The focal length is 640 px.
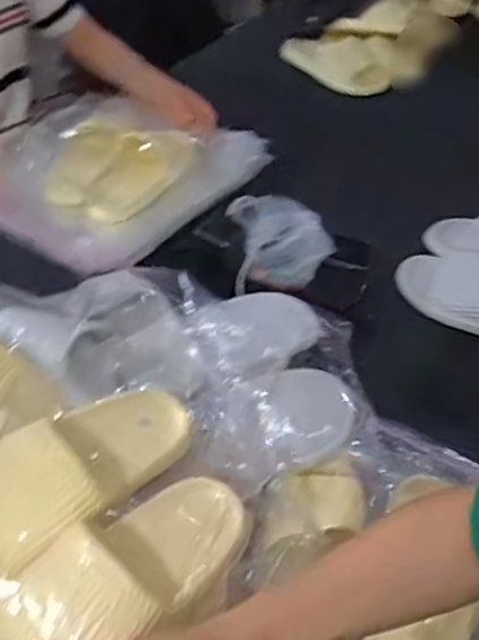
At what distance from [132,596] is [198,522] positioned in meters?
0.09

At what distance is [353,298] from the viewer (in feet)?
3.08

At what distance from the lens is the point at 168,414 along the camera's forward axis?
23.33 inches

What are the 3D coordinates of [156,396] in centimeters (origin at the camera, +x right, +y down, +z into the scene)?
(-7.7, 7.1, 59.3)

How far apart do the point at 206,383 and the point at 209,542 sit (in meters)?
0.21

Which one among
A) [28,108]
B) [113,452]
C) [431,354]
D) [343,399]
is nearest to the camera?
[113,452]

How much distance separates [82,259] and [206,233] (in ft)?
0.72

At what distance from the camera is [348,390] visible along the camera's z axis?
0.70 meters

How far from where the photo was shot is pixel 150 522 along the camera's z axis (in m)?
0.51

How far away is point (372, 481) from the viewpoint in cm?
66.7

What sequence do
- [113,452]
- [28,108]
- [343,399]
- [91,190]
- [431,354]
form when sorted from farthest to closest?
[28,108], [91,190], [431,354], [343,399], [113,452]

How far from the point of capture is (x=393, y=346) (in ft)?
2.97

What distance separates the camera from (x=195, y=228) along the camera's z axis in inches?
31.66

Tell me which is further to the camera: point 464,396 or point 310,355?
point 464,396

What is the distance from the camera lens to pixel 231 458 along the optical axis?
61.1cm

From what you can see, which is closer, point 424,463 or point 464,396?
point 424,463

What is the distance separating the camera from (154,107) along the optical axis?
1239 mm

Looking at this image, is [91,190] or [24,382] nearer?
[24,382]

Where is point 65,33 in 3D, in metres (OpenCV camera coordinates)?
(-0.361, -0.597, 1.335)

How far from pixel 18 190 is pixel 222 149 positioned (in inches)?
13.86

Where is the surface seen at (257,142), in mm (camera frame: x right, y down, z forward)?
(32, -310, 1113)

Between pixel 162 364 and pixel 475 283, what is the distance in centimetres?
47.8

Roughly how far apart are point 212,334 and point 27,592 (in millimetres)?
356
